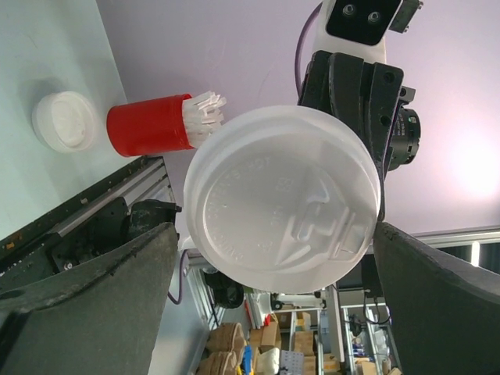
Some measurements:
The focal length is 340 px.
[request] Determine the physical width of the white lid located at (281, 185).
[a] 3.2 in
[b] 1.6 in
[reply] [a] 3.2 in
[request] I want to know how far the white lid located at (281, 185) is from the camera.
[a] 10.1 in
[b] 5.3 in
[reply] [b] 5.3 in
